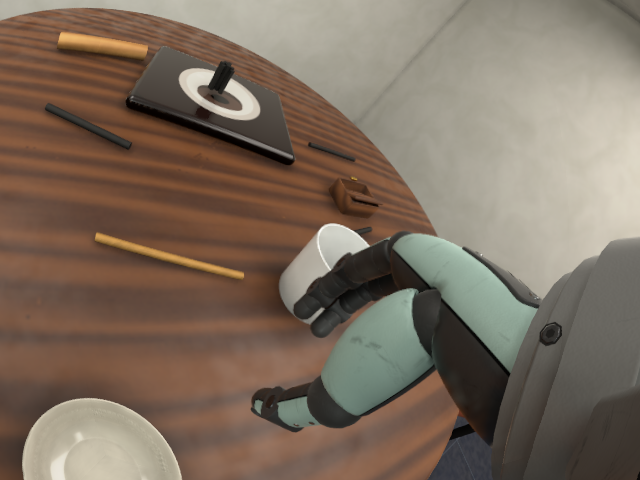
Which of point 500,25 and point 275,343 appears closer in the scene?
point 275,343

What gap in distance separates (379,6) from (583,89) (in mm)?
1982

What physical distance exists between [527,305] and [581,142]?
2826 mm

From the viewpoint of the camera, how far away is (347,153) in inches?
33.56

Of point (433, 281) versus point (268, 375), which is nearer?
point (433, 281)

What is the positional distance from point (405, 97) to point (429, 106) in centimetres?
34.4

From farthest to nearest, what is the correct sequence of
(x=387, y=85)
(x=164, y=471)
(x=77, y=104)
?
(x=387, y=85), (x=77, y=104), (x=164, y=471)

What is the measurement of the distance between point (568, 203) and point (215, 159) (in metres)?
2.578

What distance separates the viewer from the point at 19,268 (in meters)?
0.206

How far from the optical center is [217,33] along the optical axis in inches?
84.32

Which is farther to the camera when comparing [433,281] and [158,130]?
[158,130]

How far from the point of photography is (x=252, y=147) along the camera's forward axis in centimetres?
55.0

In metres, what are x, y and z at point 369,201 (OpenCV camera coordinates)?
(0.098, -0.076, 0.621)

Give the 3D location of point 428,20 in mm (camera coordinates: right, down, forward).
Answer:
(1146, -2318, 2660)

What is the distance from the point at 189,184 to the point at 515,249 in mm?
2590

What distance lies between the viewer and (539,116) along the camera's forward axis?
2105 millimetres

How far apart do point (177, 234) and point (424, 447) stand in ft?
1.451

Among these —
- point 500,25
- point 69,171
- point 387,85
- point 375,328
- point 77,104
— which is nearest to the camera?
point 375,328

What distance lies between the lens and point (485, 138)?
249.3cm

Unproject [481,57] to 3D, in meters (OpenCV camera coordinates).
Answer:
(1.580, -1.785, 2.470)

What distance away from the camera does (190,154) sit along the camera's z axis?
0.460 metres

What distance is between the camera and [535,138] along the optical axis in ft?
7.040

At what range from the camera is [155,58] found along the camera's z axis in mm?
525
